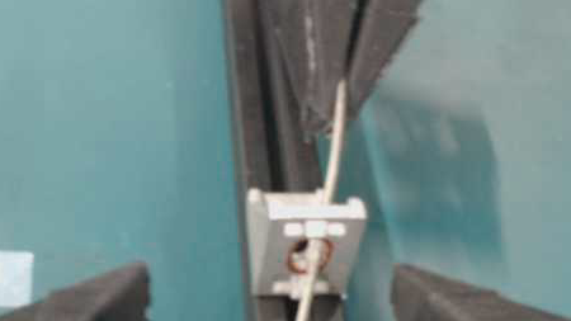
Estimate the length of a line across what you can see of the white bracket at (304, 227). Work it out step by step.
Real span ≈ 2.0 cm
Edge pixels: (301, 283), (307, 194)
Span in pixels = √((307 − 301)² + (283 − 194)²) = 89 px
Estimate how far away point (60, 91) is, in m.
0.28
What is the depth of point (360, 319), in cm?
22.9
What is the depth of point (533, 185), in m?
0.27
